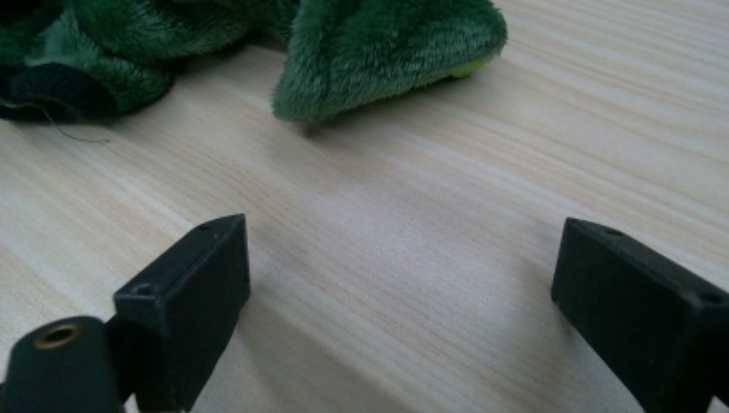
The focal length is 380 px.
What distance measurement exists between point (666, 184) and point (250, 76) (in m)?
0.149

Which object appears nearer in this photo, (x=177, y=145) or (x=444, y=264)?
(x=444, y=264)

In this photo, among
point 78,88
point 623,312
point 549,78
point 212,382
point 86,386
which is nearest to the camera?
point 86,386

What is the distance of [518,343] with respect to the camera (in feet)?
0.316

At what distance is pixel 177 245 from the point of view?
2.76 inches

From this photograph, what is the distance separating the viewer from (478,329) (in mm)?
98

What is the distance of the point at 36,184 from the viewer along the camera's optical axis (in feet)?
0.390

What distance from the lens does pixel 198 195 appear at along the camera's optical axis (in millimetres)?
117

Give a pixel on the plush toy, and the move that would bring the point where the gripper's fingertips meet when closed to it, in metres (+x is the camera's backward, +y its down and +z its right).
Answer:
(387,52), offset (-0.001, -0.053, -0.002)

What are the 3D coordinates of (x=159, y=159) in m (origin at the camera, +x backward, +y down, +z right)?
(-0.124, -0.016, -0.068)

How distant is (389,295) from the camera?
0.103 metres

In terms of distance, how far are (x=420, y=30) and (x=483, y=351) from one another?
0.314ft

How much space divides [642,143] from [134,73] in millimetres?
173

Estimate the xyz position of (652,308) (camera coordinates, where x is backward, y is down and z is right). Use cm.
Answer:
(-6.1, 1.7, 4.7)

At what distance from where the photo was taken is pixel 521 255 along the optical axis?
108mm

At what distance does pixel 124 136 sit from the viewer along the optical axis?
12.9 centimetres

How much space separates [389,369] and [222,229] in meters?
0.054

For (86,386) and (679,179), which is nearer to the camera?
(86,386)
